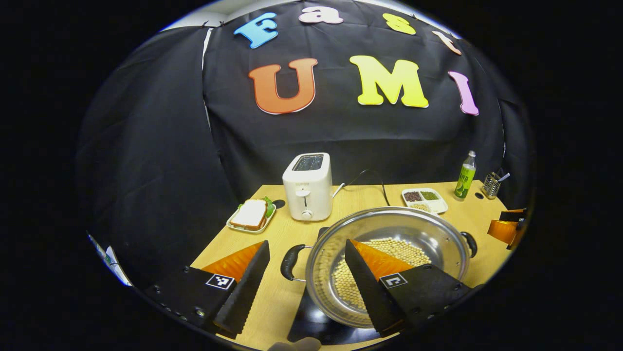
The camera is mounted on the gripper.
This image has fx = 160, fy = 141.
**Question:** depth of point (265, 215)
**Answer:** Approx. 432 millimetres.

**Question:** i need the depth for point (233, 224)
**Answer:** Approx. 383 millimetres.

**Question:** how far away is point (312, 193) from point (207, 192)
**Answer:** Approx. 560 millimetres.

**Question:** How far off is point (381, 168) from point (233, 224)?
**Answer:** Approx. 606 millimetres.

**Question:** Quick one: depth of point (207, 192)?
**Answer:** Approx. 627 millimetres.

